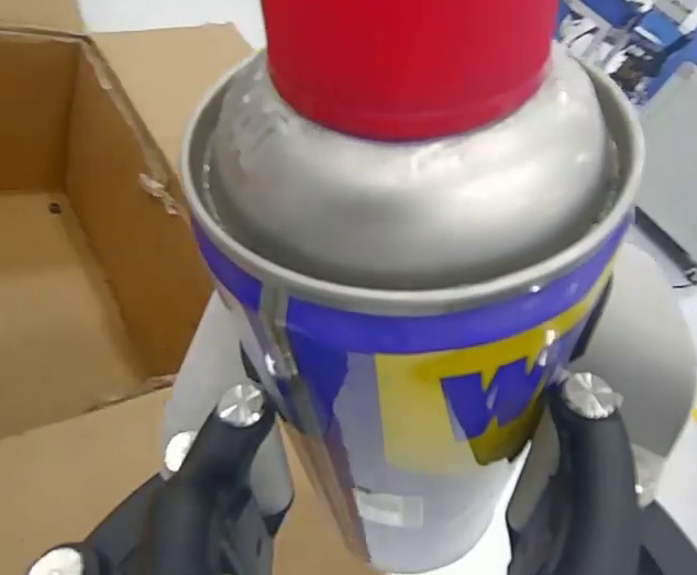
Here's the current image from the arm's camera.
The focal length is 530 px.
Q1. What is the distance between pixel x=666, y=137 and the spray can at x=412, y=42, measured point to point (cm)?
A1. Close to 358.9 cm.

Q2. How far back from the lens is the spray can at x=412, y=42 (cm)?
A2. Depth: 5.7 cm.

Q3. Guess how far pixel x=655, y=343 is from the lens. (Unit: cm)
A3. It's about 8.9 cm away.

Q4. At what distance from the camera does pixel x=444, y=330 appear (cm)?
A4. About 6.5 cm from the camera.

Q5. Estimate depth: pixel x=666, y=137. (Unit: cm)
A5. Looks like 299.1 cm.

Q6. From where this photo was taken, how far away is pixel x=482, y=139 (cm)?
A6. Somewhere near 6.3 cm.

